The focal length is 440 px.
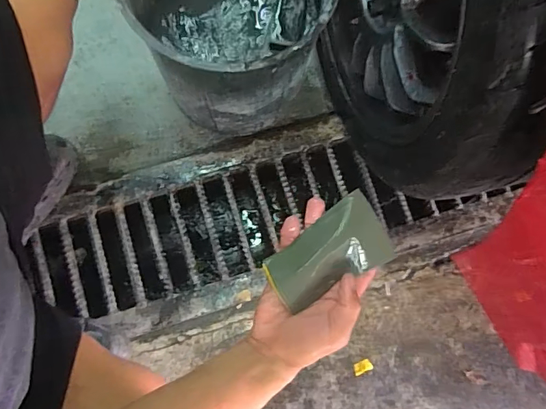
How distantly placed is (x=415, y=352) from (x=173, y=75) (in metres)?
0.609

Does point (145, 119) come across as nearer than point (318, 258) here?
No

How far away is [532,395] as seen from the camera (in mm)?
746

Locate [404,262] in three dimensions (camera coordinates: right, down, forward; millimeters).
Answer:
(244, 108, 818)

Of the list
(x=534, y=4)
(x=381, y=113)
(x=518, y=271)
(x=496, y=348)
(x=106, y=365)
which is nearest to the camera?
(x=534, y=4)

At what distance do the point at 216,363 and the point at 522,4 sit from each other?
0.406 m

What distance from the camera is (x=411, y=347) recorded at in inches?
30.15

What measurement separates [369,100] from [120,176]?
46.7 cm

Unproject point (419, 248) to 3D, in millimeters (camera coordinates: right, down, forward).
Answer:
(274, 82, 826)

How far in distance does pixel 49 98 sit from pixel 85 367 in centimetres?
34.9

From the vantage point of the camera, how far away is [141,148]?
0.836 metres

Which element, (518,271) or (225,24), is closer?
(518,271)

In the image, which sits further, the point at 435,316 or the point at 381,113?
the point at 435,316

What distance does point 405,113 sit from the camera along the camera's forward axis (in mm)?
628

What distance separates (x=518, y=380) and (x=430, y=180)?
456 millimetres

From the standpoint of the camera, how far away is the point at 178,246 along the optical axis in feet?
3.084

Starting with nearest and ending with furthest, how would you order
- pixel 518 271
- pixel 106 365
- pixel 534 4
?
pixel 534 4 < pixel 518 271 < pixel 106 365

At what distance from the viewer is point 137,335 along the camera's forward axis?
76.7 centimetres

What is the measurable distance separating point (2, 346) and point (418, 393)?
0.651 meters

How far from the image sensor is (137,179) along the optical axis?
0.818 meters

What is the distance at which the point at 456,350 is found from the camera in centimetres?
76.5

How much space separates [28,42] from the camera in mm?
533

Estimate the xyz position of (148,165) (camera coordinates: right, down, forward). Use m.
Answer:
(-0.234, -0.074, 0.830)
